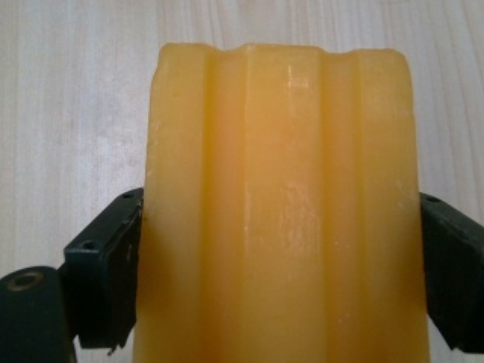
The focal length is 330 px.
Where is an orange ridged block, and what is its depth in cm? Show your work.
Location: (283, 279)
Endpoints: (145, 203), (418, 203)
Size in the image = 418 - 145 = 273 px
True size ~ 6.5 cm
Distance = focal length * true size / size in the image = 330 * 6.5 / 273 = 7.9 cm
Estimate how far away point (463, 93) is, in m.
0.182
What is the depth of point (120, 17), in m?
0.191
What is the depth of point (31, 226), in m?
0.176
